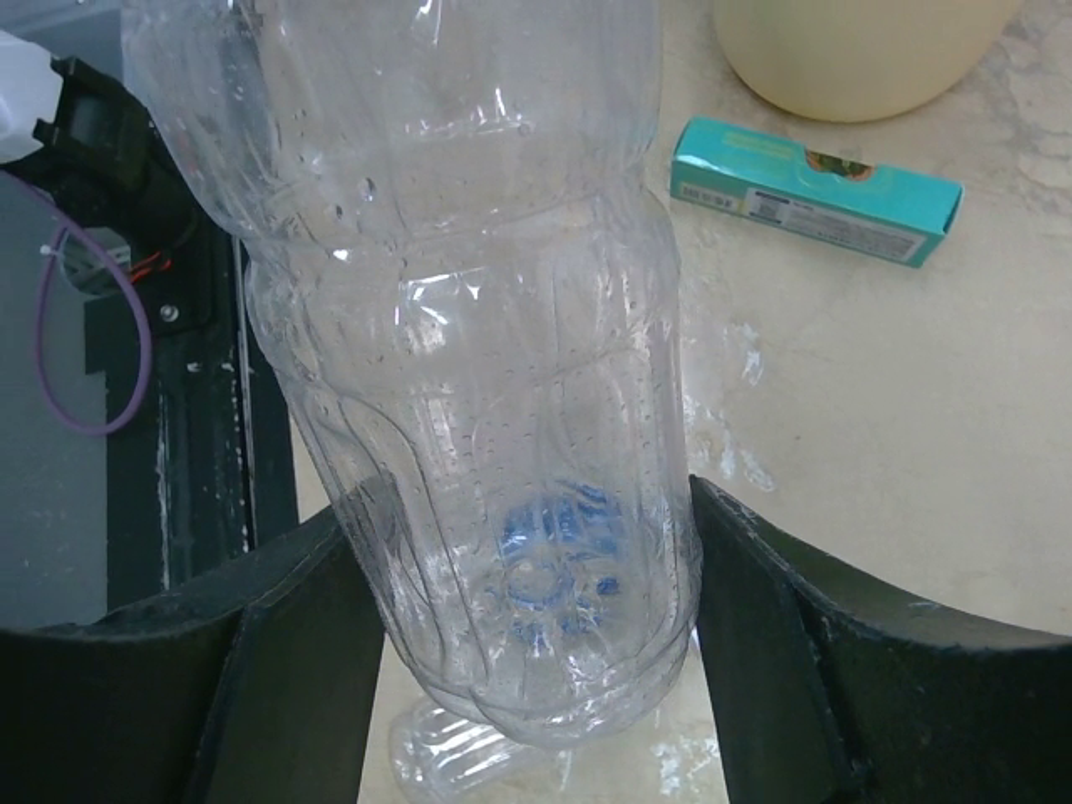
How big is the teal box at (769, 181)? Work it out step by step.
Actual span ≈ 18.5 cm
Edge pixels: (673, 157), (949, 228)
Span in the image = √((949 - 673)² + (228 - 157)²) = 285 px
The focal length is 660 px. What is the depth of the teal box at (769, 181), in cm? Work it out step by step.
Distance = focal length · actual span / span in the image = 660 · 18.5 / 285 = 42.8 cm
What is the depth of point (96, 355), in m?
0.54
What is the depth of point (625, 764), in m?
0.41
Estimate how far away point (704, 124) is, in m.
0.46
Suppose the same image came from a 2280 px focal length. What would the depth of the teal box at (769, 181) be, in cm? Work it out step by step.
Distance = focal length · actual span / span in the image = 2280 · 18.5 / 285 = 148.0 cm
